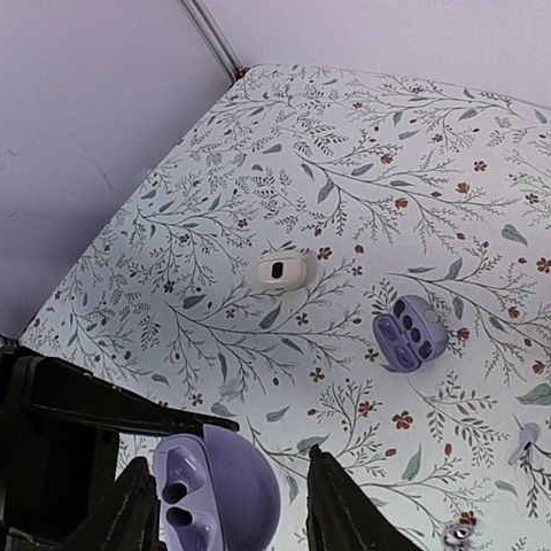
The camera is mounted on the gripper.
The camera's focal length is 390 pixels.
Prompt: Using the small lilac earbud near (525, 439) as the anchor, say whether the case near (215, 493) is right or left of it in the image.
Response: left

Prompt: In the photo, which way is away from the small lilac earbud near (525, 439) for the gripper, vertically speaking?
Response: up

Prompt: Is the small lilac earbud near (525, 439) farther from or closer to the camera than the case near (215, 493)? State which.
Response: farther

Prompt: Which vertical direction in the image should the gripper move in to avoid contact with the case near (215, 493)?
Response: up

